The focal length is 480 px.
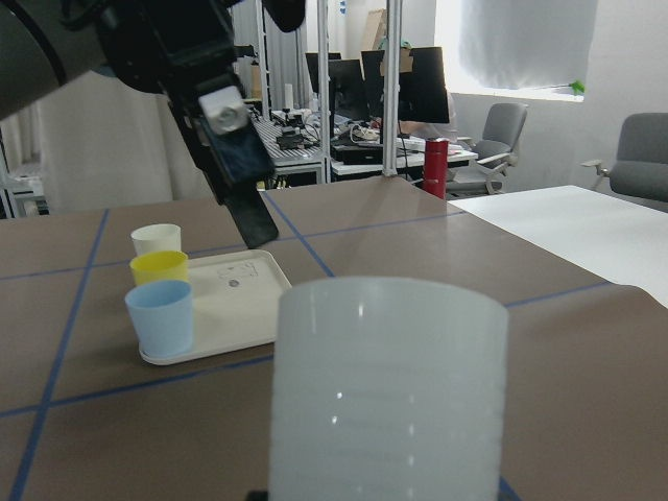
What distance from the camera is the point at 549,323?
65.4 cm

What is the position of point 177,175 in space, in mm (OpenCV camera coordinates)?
(-599, -278, 1838)

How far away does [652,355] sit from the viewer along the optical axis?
576 mm

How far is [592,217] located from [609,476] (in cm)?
110.5

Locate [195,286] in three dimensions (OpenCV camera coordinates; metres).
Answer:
(-0.228, 0.062, 0.790)

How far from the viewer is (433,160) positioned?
4.371 ft

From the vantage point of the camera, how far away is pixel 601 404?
50.0 centimetres

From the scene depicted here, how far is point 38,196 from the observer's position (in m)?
1.77

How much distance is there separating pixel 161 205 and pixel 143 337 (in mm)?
732

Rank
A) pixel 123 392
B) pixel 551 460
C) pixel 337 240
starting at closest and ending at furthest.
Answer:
pixel 551 460
pixel 123 392
pixel 337 240

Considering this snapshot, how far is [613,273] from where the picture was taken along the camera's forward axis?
1023 millimetres

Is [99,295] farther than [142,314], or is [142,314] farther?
[99,295]

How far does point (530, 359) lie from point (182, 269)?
46.8 cm

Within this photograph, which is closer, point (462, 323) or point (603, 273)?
point (462, 323)

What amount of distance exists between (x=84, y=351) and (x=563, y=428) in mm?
571

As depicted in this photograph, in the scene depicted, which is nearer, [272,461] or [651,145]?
[272,461]

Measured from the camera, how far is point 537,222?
133.3 cm

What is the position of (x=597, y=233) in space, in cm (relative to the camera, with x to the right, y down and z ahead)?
(67.9, -4.0, 124.9)

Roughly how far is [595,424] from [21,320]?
754mm

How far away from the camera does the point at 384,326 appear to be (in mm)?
115

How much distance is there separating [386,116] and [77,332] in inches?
39.17

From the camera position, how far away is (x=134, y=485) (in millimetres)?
424

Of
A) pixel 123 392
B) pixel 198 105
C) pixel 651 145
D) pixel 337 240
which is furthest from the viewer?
pixel 651 145
